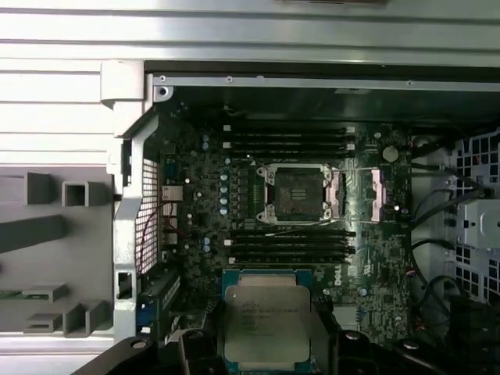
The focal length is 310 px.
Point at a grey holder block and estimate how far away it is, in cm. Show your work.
Pixel: (87, 194)
Edge pixels: (62, 194), (108, 194)
Size in pixels = 108 - 62 = 46 px
Real size ≈ 5.4 cm
Depth = focal length · real size / size in pixels = 310 · 5.4 / 46 = 36.4 cm
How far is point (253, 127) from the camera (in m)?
0.378
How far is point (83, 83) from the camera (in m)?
0.395
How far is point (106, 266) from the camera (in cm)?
39.1
